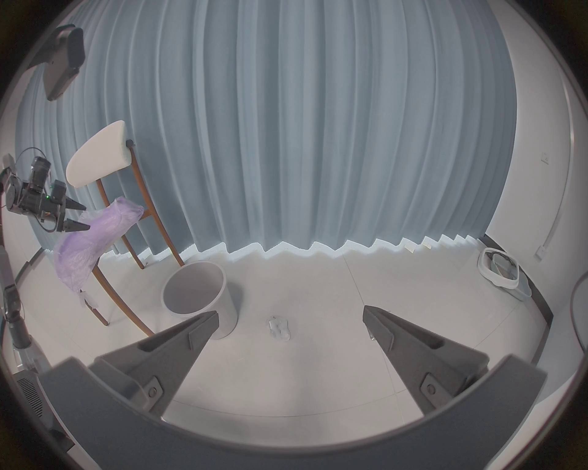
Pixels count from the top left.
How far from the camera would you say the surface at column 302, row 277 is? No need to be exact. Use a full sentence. The distance from the camera to the surface at column 302, row 277 is 30 inches.
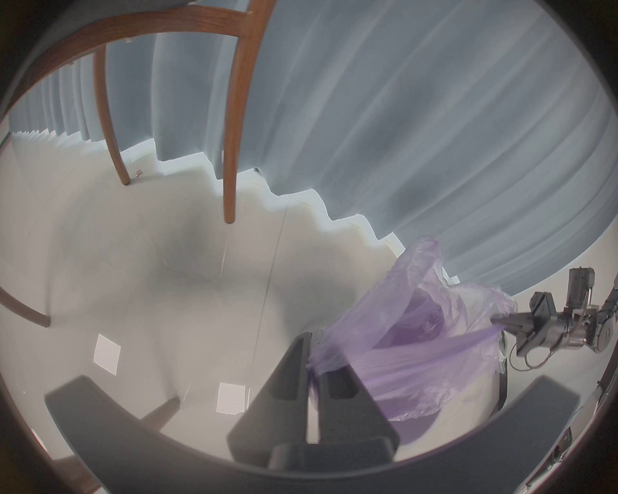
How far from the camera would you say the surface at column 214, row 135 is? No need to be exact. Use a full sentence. The distance from the camera to the surface at column 214, row 135 is 13 inches.
